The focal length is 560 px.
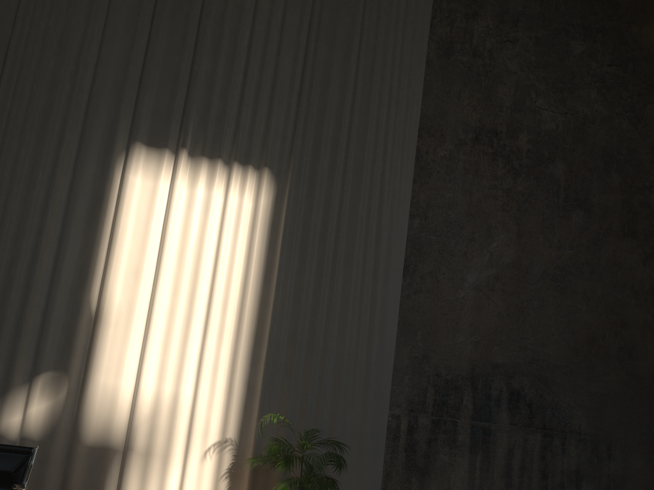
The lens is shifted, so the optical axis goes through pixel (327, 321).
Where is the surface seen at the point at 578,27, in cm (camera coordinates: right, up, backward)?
(377, 440, -841)

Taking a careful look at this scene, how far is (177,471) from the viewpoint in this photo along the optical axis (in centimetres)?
647

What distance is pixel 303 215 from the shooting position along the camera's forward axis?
7120mm

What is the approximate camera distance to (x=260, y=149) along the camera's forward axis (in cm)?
715

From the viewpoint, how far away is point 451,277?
24.6ft

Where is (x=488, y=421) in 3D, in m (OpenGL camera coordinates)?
(2.12, -1.32, -7.34)

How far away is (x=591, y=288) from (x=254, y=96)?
5276mm

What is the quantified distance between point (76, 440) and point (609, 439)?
676cm

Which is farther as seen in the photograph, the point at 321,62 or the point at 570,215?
the point at 570,215

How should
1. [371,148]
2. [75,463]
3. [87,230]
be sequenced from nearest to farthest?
[75,463]
[87,230]
[371,148]

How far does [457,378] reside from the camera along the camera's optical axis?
7.34 m

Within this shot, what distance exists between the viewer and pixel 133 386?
650 cm

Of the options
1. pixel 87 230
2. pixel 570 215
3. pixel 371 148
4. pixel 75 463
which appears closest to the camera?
pixel 75 463

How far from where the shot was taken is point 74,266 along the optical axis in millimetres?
6522

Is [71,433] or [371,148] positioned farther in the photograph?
[371,148]

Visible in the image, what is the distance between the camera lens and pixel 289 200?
7019mm

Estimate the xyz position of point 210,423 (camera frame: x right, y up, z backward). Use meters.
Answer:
(-1.36, -1.19, -6.54)

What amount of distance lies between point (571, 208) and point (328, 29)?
4185mm

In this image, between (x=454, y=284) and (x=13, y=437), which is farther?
(x=454, y=284)

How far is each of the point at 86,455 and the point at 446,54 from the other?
7056 millimetres

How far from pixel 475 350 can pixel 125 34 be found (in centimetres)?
601

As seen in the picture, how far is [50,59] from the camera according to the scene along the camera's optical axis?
268 inches

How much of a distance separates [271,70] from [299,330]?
11.2 ft
